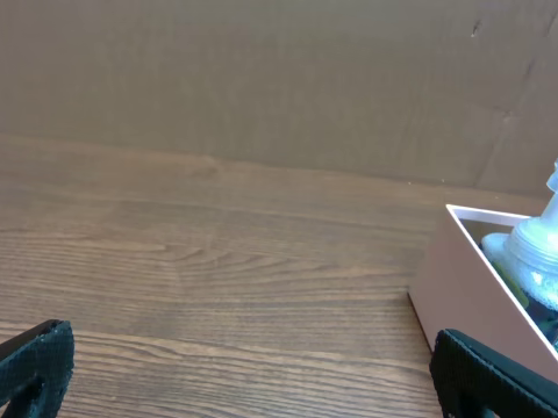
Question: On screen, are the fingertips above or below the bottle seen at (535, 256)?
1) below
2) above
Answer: 1) below

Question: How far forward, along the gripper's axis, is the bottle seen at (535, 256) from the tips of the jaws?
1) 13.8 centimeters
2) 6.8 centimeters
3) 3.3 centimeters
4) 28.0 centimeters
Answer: 1) 13.8 centimeters

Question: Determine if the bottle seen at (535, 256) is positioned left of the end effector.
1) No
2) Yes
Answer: 1) No

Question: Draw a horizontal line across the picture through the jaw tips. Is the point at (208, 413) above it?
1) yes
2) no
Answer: 2) no

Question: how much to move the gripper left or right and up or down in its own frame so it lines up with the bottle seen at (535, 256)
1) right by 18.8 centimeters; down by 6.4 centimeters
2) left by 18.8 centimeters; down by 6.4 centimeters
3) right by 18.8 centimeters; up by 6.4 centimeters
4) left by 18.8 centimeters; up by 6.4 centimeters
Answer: 1) right by 18.8 centimeters; down by 6.4 centimeters

